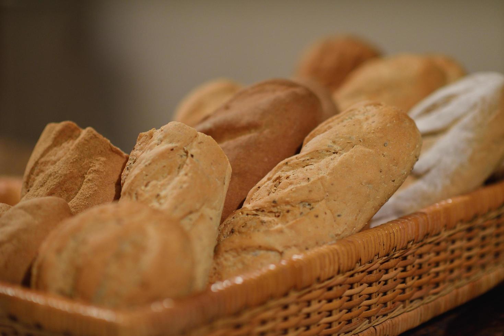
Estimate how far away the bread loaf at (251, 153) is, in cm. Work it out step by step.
Edge pixels: (222, 213), (323, 115)
Physical span ≈ 8.2 cm
Span in the image = √((323 - 222)² + (213 - 115)²) = 141 px
Focal length ≈ 1330 px
Distance from the camera = focal length · physical span / span in the image = 1330 · 8.2 / 141 = 77.3 cm
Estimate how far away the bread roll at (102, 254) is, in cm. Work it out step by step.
Edge pixels: (35, 260), (193, 260)
Physical span ≈ 7.4 cm
Span in the image = 193 - 35 = 158 px
Distance from the camera = focal length · physical span / span in the image = 1330 · 7.4 / 158 = 62.3 cm
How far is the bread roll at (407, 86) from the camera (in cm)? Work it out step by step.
Edge pixels: (346, 78), (461, 78)
Physical span ≈ 8.6 cm
Span in the image = 461 - 346 = 115 px
Distance from the camera = focal length · physical span / span in the image = 1330 · 8.6 / 115 = 99.5 cm
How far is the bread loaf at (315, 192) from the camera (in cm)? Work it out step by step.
Edge pixels: (213, 282), (397, 108)
Physical span ≈ 13.2 cm
Span in the image = √((397 - 213)² + (282 - 108)²) = 253 px
Distance from the camera = focal length · physical span / span in the image = 1330 · 13.2 / 253 = 69.4 cm
